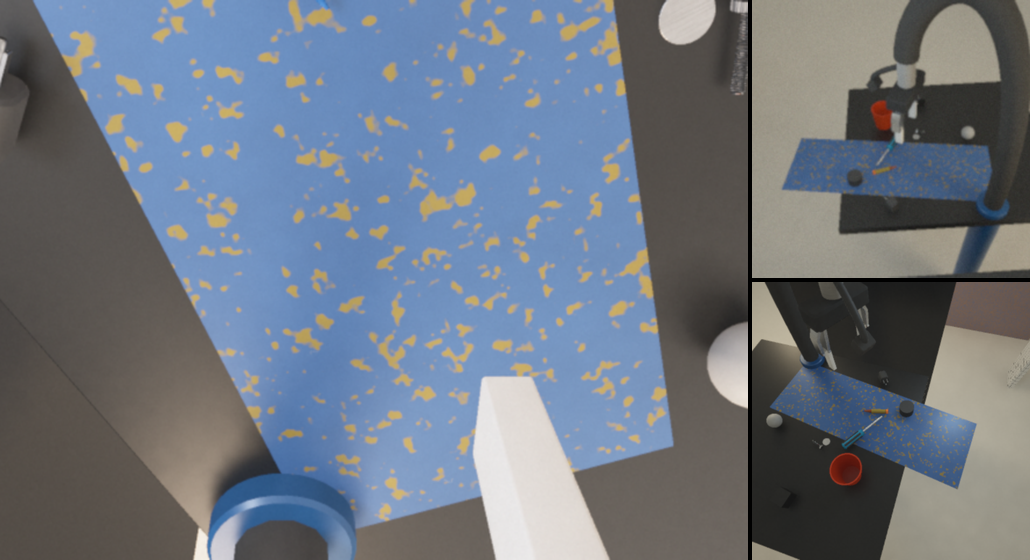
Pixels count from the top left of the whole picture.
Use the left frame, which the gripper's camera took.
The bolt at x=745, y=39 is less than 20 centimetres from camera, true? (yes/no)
No

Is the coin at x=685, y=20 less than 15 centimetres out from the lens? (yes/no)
No

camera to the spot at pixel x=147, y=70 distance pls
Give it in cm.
Close to 30.6 centimetres.

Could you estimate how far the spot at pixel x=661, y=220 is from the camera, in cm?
The camera is 36.3 centimetres from the spot at pixel x=661, y=220.

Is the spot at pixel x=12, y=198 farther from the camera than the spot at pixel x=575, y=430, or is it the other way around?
I think the spot at pixel x=575, y=430.

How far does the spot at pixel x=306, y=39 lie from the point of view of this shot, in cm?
Maybe 30.5 centimetres.

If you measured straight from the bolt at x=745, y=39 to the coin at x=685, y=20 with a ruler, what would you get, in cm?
About 2.6 centimetres apart.

